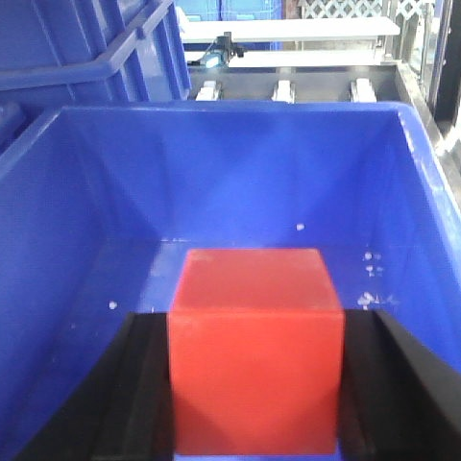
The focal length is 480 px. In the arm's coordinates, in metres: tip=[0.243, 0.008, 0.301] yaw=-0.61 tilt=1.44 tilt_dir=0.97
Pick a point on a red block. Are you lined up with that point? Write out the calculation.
Red block: pixel (256, 350)
Where the gripper would land if it went straight down: (252, 333)
Offset right in the image ≈ 0.002 m
Offset up in the image ≈ -0.020 m
Image right, in the arm's axes = (cos(yaw), sin(yaw)) = (cos(-0.61), sin(-0.61)) = (0.820, -0.573)
Image up, in the arm's axes = (-sin(yaw), cos(yaw)) = (0.573, 0.820)
Move = offset right × image right + offset up × image up = 0.002 × (0.820, -0.573) + (-0.020) × (0.573, 0.820) = (-0.010, -0.018) m
Goal = tip + move = (0.243, 0.008) + (-0.010, -0.018) = (0.233, -0.010) m
Length of the move = √((-0.010)² + (-0.018)²) = 0.021 m
Lined up (within 0.02 m)? 0.021 ≥ 0.02, so no
